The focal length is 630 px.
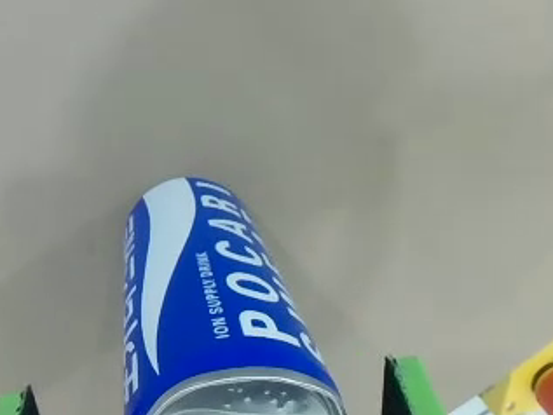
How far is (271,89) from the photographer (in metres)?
0.243

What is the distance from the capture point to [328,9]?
0.237m

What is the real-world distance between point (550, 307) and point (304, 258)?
0.145m

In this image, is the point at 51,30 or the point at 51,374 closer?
the point at 51,30

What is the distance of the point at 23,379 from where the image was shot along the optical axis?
0.263 meters

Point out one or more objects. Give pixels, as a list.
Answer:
- can (225,340)

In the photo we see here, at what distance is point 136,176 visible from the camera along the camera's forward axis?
0.243 meters

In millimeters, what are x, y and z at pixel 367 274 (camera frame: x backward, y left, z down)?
(-281, -41, 30)

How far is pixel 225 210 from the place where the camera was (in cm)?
21.9

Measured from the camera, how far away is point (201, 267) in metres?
0.177

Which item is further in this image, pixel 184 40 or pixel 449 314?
pixel 449 314

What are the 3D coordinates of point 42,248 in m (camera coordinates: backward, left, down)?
(-0.244, 0.095, 0.017)

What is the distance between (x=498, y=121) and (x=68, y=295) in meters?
0.202

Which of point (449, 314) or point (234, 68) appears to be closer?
point (234, 68)

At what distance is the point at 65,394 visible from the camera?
27.0cm

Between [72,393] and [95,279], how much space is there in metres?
0.061

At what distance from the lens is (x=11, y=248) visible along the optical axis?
24.1cm

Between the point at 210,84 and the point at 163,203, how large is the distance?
0.049 m
